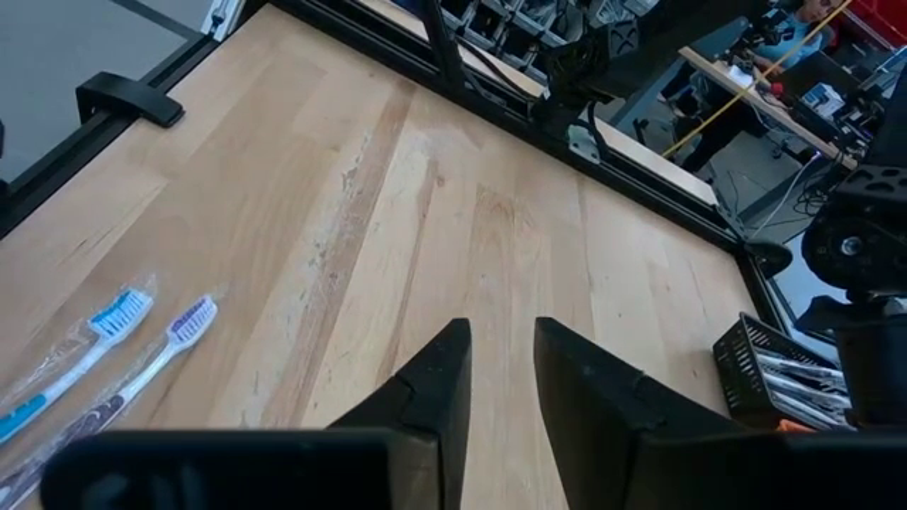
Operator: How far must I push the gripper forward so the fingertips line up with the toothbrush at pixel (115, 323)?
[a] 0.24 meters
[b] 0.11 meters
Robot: b
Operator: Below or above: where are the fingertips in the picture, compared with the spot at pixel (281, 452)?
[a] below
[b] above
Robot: b
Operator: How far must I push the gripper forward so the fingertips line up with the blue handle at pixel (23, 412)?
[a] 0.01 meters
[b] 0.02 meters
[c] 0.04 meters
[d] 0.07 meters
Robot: d
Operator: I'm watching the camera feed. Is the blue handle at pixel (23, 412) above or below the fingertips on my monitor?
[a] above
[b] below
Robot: b
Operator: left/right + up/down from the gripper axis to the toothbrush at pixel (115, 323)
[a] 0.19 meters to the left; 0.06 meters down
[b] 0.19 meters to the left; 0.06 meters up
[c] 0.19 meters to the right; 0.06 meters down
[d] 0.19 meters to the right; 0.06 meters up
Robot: a
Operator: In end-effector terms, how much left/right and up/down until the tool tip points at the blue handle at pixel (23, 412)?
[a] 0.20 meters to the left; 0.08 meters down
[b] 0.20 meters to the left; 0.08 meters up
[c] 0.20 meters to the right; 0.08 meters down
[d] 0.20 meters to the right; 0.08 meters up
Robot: a
